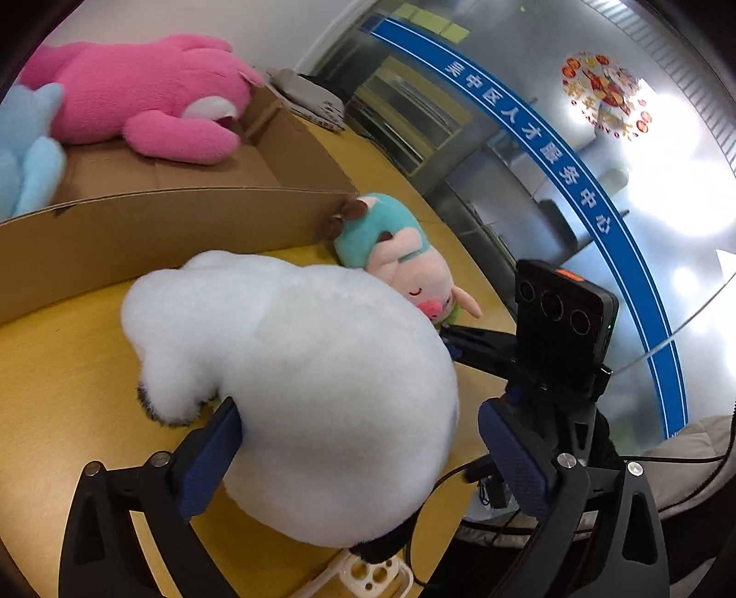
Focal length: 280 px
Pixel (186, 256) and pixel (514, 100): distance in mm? 914 mm
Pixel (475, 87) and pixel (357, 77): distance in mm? 469 mm
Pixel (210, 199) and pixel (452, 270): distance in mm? 560 mm
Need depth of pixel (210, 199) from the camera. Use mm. 166 mm
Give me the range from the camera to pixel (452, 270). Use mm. 631 mm
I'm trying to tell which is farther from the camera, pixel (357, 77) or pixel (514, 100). pixel (357, 77)
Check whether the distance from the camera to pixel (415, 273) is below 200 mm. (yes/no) no
